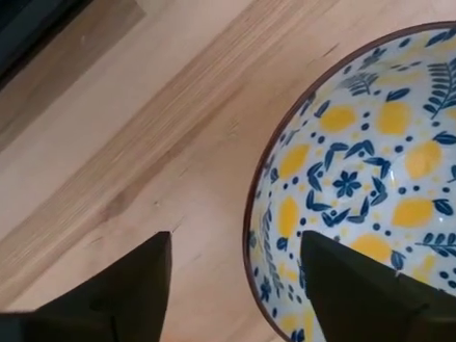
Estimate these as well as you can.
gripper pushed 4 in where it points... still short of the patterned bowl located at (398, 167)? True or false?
false

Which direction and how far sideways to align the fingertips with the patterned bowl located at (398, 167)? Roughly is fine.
right: 3 in

